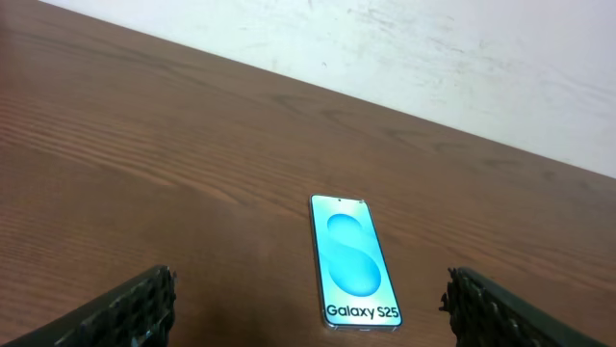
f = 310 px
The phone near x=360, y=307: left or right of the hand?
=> right
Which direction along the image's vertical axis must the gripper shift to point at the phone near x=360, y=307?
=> down
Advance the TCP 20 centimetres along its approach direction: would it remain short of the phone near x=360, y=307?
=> No
